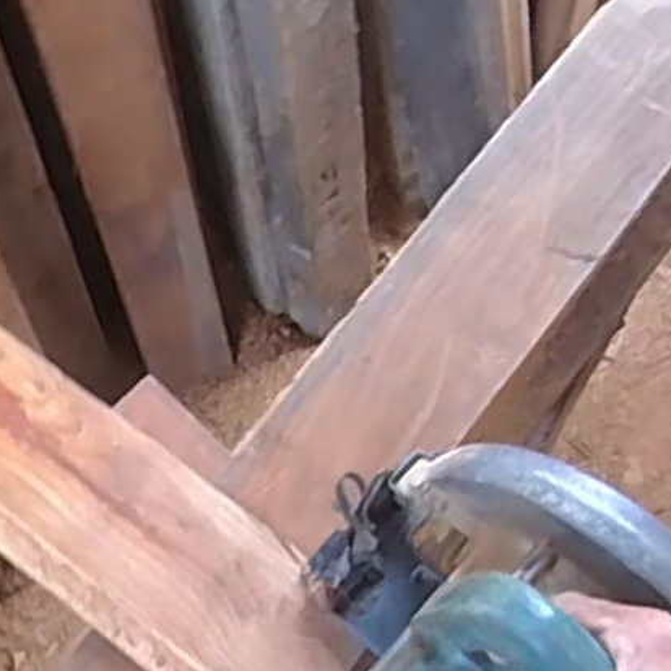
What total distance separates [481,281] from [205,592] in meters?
0.289

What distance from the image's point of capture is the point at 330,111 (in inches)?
42.75

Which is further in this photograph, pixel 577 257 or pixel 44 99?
pixel 44 99

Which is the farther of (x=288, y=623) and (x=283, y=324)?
(x=283, y=324)

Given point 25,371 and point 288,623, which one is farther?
point 25,371

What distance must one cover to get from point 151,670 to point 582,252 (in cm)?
41.5

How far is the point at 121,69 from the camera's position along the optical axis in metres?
0.951

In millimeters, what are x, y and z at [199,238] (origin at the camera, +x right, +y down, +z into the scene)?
(-156, -107, 1130)

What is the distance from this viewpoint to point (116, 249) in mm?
1102

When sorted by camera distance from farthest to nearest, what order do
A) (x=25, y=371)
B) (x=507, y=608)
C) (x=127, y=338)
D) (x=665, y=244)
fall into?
(x=127, y=338) → (x=665, y=244) → (x=25, y=371) → (x=507, y=608)

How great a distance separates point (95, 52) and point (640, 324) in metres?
0.861

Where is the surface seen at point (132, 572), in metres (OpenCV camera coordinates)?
(-0.131, 0.153, 0.616)

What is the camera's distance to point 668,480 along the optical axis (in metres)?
1.323

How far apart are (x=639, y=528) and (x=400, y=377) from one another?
0.252 meters

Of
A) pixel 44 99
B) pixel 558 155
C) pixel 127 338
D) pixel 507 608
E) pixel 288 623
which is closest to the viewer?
pixel 507 608

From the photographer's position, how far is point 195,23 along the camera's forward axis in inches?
40.37

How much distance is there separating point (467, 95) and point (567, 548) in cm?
90.5

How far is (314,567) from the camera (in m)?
0.613

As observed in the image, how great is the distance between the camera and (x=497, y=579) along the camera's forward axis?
0.437 meters

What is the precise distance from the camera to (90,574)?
613mm

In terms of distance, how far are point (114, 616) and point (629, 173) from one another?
19.04 inches

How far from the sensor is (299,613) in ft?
1.984

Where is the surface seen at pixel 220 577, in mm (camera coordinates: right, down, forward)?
(-74, 156, 615)
